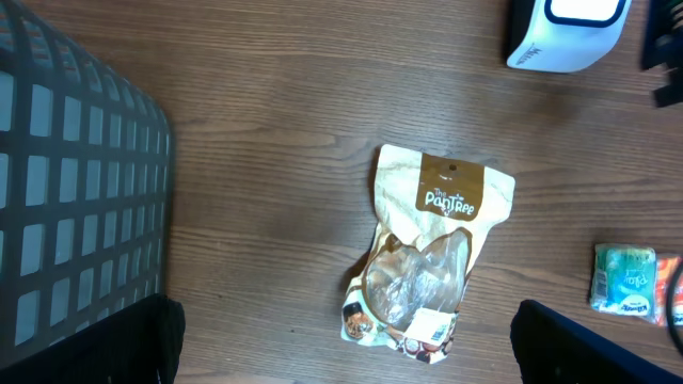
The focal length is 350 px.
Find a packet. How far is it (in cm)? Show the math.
Pixel: (442, 196)
Opposite edges: (404, 352), (450, 160)
Span in pixels = sqrt((450 - 404)**2 + (352 - 160)**2) = 197 px
Real span ~ 21.1 cm
Depth = focal length * real span / span in pixels = 350 * 21.1 / 197 = 37.5 cm
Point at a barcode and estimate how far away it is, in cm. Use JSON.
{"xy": [601, 276], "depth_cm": 38.2}
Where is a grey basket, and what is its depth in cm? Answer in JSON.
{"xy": [86, 139], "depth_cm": 22.2}
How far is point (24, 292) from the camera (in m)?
0.18
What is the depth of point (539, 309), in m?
0.09
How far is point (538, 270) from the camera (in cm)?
40.0
